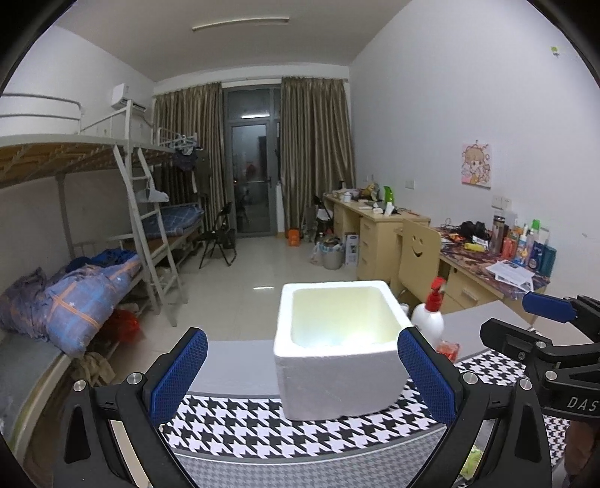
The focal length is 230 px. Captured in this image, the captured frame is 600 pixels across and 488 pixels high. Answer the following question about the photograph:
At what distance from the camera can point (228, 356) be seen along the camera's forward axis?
435 millimetres

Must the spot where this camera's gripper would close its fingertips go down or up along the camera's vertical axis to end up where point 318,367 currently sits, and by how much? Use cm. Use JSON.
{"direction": "down", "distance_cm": 8.7}

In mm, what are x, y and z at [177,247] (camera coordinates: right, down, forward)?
(-1687, -186, 2828)

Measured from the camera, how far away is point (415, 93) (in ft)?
5.23

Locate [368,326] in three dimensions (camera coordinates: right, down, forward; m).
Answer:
(0.121, 0.118, 0.395)

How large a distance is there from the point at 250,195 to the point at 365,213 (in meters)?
2.37

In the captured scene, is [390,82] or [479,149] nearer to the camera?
[479,149]

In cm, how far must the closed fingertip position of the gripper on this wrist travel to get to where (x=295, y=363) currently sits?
13.7

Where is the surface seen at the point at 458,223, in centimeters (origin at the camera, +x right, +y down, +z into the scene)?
(120.0, -28.6, 146.4)

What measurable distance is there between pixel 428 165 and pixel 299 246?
215.8 centimetres

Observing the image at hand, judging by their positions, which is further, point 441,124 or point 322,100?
point 322,100

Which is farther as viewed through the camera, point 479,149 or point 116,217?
point 116,217

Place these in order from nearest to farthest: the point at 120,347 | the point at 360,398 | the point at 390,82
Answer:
the point at 360,398, the point at 120,347, the point at 390,82

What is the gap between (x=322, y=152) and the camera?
342.8cm

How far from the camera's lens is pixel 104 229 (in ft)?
6.55

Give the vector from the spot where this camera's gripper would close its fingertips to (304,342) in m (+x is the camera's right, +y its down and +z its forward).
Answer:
(0.005, 0.116, 0.279)

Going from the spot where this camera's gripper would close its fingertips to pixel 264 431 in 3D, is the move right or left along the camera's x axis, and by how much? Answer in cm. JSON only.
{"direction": "left", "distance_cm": 5.7}

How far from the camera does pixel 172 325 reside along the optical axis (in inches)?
64.04

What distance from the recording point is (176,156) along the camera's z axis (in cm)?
225.4

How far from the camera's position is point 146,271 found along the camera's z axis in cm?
157.2

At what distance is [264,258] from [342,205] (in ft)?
4.01

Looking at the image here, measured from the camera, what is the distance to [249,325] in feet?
5.60

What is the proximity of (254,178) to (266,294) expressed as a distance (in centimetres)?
229.6

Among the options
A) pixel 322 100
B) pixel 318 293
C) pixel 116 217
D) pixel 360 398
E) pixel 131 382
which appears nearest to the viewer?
pixel 131 382

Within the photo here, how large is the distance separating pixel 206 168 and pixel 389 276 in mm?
2947

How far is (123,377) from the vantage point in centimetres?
104.0

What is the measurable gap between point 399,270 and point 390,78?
2.27 metres
